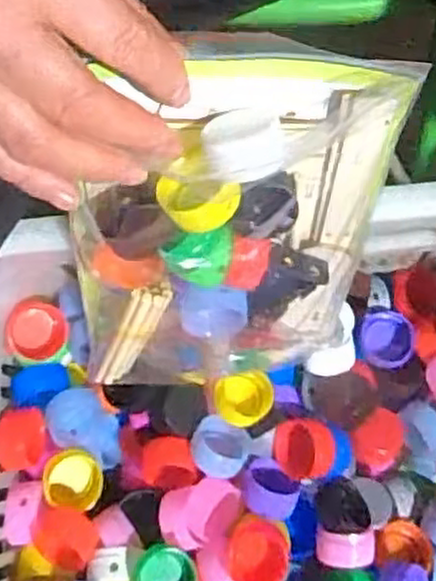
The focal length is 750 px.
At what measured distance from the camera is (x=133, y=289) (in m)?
0.361

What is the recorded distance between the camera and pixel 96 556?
0.437 meters

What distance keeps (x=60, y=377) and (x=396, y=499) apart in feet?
0.704

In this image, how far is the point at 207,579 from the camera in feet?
1.420

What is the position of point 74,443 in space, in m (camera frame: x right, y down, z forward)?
(-0.082, 0.085, 0.456)

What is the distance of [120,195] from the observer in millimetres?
339

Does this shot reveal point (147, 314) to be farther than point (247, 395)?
No

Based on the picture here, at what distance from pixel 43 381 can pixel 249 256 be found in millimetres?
175

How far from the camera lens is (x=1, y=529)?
434mm

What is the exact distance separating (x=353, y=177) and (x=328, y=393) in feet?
0.558

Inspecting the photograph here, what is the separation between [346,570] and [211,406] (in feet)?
0.375

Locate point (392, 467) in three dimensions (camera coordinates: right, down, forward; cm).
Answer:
(10.9, 10.8, 48.6)

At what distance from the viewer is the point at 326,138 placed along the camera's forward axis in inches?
12.30

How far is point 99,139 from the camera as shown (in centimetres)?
25.8

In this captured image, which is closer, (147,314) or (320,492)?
(147,314)

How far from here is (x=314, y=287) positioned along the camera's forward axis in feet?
1.220

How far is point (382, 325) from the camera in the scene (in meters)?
0.466

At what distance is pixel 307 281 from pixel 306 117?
9.2 cm

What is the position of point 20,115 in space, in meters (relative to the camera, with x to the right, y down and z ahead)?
(-0.065, -0.058, 0.245)

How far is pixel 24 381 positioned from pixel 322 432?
6.78 inches
